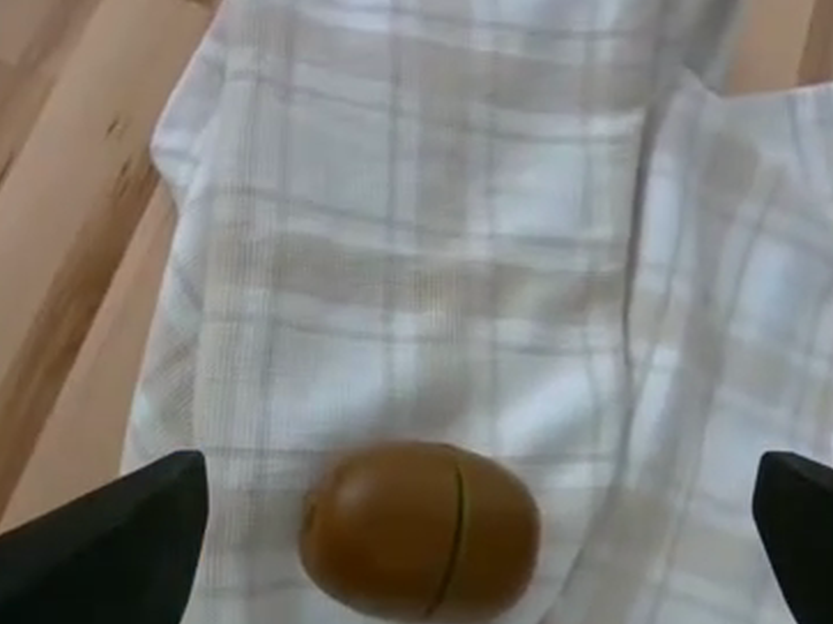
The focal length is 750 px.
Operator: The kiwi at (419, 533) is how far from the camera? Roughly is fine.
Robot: 19 cm
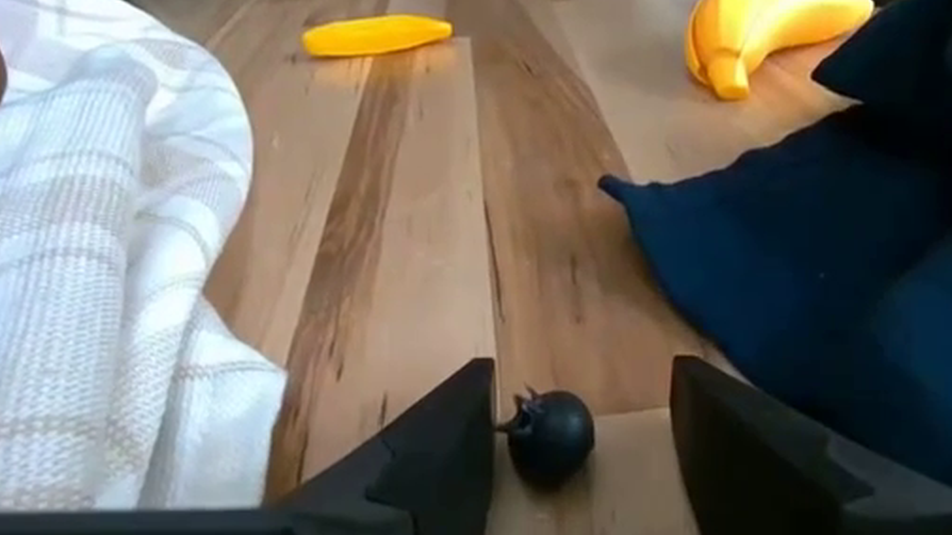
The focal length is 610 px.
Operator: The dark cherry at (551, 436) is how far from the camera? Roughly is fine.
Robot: 10 cm
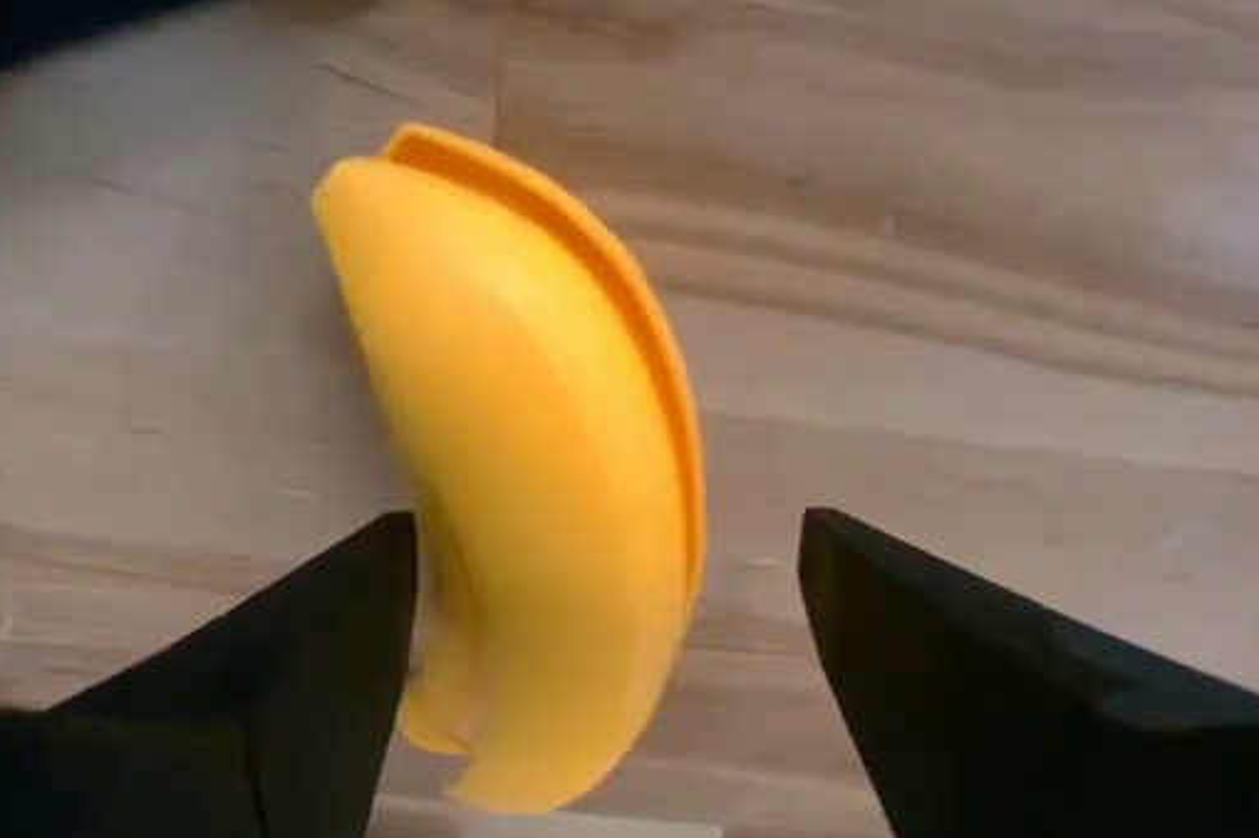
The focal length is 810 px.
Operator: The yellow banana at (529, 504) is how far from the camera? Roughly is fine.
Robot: 10 cm
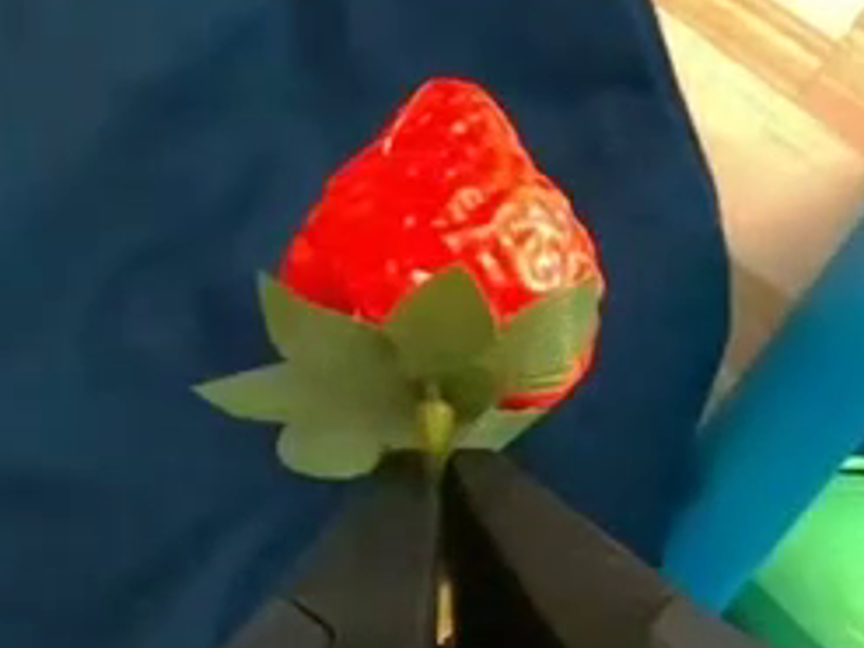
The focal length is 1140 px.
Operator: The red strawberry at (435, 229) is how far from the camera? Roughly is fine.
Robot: 11 cm
